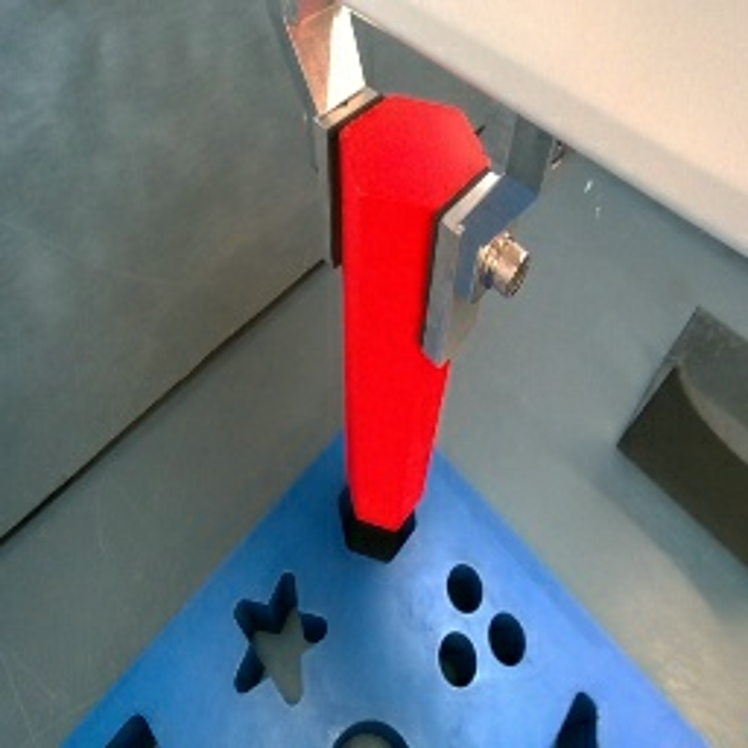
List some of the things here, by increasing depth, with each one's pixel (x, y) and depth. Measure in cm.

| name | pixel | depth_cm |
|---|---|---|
| blue shape sorting board | [466, 638] | 22.6 |
| dark gray block | [688, 433] | 28.6 |

